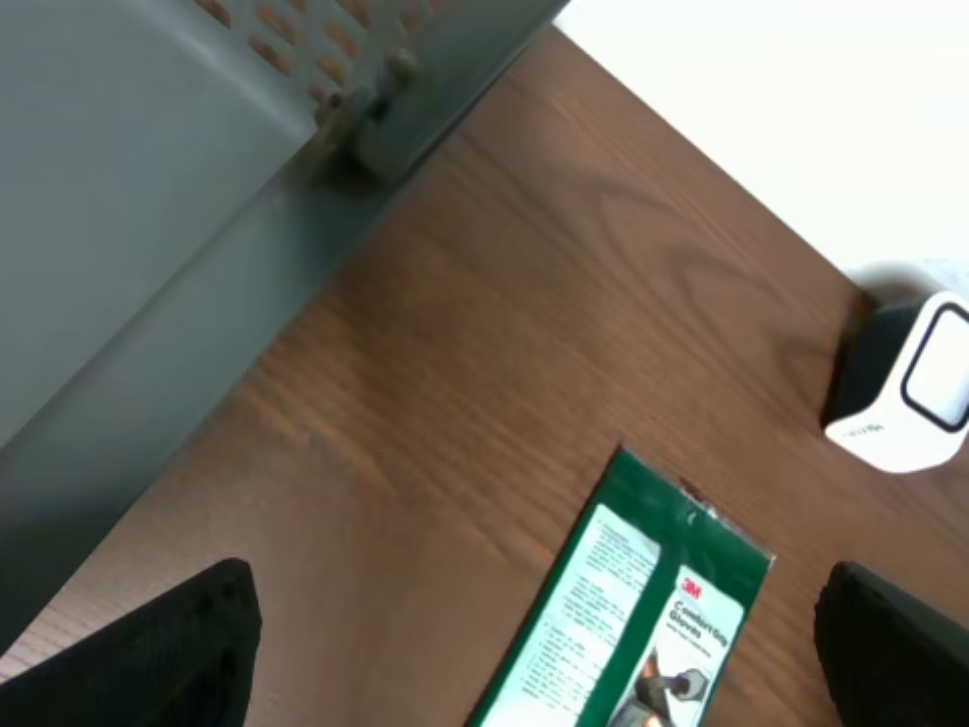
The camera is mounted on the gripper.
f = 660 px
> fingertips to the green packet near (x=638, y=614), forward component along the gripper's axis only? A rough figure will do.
About 23 centimeters
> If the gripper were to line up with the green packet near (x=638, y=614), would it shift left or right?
Right
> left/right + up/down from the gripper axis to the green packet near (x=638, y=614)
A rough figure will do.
6 centimeters to the right, 25 centimeters down
